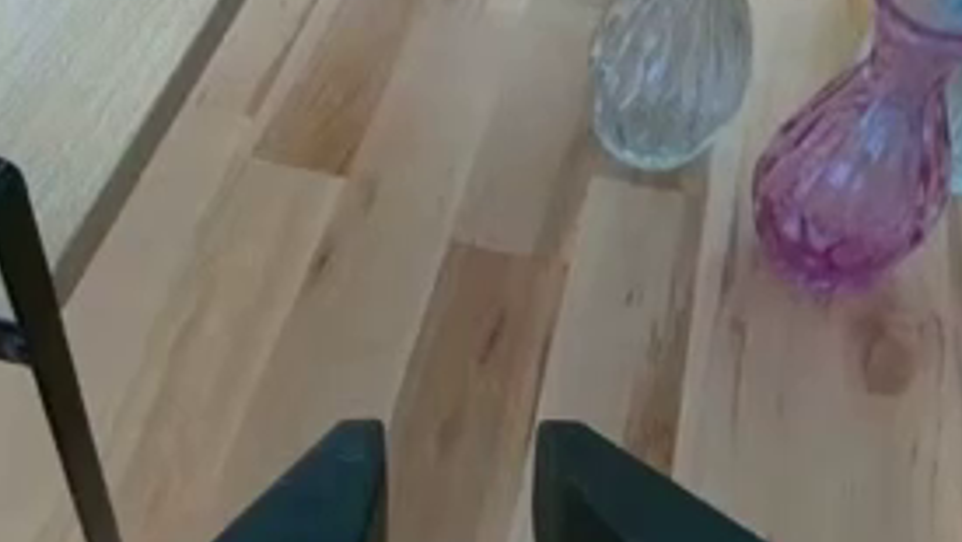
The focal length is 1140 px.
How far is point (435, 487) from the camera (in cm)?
34.3
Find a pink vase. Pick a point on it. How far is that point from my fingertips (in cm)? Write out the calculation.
Where the fingertips would meet: pixel (476, 473), depth ≈ 11.0 cm
Pink vase: pixel (848, 176), depth ≈ 36.4 cm
Ahead = object depth − fingertip depth = 36.4 − 11.0 = 25.4 cm
Right of the fingertips ≈ 14.3 cm
Down from the fingertips ≈ -5.1 cm
Distance = √(ahead² + right² + down²) = √(25.4² + 14.3² + (-5.1)²) = 29.6 cm
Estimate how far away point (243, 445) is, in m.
0.351
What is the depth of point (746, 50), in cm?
42.2
